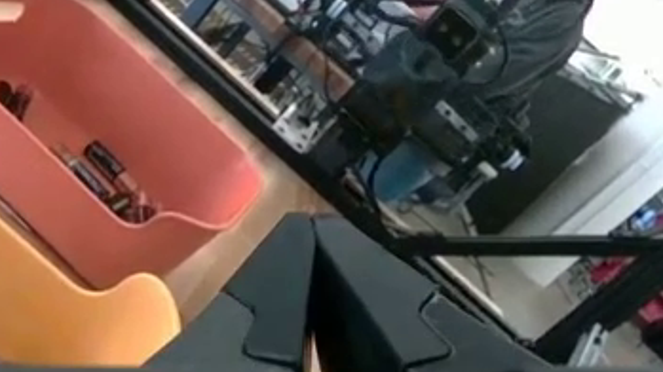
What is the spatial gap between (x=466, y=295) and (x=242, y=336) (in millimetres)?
788

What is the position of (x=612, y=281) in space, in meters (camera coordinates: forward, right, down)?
(0.778, 0.329, 0.111)

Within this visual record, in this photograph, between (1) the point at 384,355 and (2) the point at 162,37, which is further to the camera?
(2) the point at 162,37

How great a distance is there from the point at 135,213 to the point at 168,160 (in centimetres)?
5.2

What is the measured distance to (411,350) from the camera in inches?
2.51

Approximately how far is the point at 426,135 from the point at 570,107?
3518 mm

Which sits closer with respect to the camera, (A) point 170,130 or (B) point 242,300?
(B) point 242,300

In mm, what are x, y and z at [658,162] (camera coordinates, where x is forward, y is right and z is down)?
(4950, 2453, -193)

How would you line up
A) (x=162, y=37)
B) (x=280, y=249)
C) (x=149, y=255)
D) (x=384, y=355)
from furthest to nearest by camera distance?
(x=162, y=37)
(x=149, y=255)
(x=280, y=249)
(x=384, y=355)

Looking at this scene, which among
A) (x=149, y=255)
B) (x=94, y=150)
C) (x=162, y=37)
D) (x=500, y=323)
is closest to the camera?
(x=149, y=255)

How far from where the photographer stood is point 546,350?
31.71 inches

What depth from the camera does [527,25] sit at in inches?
79.40

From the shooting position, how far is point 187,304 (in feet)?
1.299

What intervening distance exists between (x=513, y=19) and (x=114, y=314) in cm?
197.8

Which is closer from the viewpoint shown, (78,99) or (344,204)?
(78,99)

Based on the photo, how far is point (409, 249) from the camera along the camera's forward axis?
0.783m

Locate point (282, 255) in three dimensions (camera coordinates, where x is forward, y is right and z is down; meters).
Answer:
(0.087, -0.007, 0.010)

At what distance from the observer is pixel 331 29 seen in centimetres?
186.6

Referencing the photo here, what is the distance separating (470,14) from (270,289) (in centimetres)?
59.0

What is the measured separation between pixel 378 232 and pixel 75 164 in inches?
17.99

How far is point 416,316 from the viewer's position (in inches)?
2.80

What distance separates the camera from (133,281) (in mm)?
248

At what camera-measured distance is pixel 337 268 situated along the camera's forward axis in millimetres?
85
